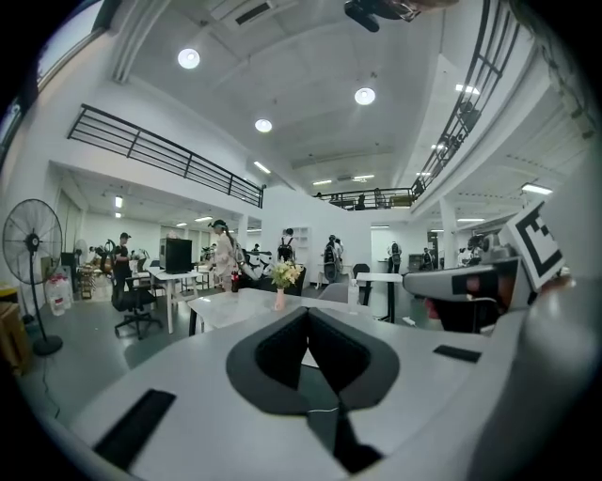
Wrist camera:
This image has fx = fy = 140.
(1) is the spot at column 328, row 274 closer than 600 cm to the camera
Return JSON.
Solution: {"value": true}
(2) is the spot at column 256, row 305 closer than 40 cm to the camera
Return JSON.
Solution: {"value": false}
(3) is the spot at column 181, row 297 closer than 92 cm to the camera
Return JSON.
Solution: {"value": false}
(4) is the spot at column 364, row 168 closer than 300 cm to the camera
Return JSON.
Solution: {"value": false}
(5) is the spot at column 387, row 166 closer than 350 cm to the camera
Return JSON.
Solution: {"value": false}
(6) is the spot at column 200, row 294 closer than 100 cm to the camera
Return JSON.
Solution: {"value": false}
